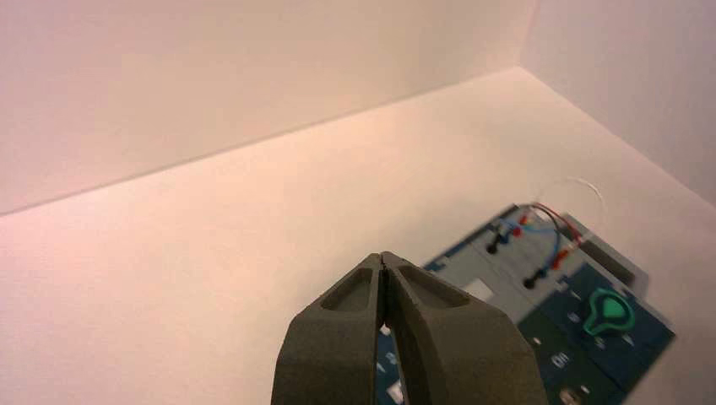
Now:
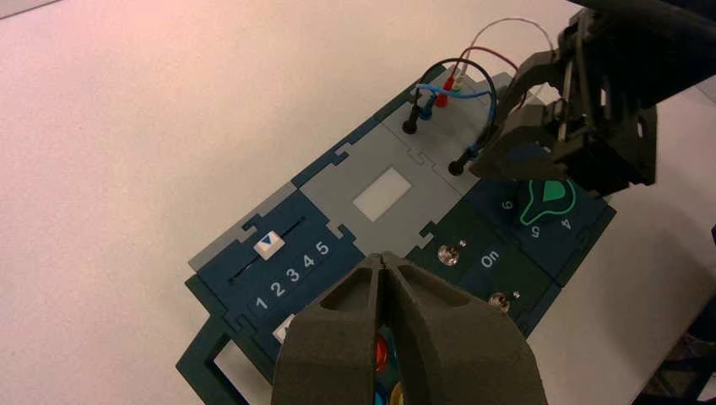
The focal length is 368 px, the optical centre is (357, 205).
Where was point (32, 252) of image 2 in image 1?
[208, 312]
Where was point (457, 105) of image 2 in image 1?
[529, 236]
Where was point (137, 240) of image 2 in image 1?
[278, 313]
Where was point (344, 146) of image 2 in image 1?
[442, 258]
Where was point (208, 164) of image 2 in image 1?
[333, 263]
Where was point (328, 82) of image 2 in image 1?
[424, 210]
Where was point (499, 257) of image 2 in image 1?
[568, 359]
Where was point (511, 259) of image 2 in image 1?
[579, 362]
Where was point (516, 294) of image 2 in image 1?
[584, 388]
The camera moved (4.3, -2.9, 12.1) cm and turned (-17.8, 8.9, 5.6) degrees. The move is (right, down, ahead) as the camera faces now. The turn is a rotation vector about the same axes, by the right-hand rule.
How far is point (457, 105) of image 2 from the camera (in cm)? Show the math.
Match in image 1: (529, 236)
Lens distortion: small
With the camera's turn undone = (529, 236) rotated by (17.8, -8.9, -5.6) degrees = (464, 108)
Disparity in x = 464 − 457 = 7 px, too small to triangulate
Depth by eye ≈ 34.9 cm
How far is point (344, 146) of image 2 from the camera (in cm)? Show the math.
Match in image 1: (442, 258)
Lens distortion: small
With the camera's turn undone = (442, 258) rotated by (17.8, -8.9, -5.6) degrees = (383, 137)
Disparity in x = 383 − 344 = 39 px
Pixels from centre = 383 − 357 = 26 px
Depth = (focal length × move right − pixels from centre × move ahead) ÷ disparity = (368 × 4.3 − 26 × 12.1) ÷ 39 = (1582.4 − 314.6) ÷ 39 = 1267.8 ÷ 39 = 32.5 cm
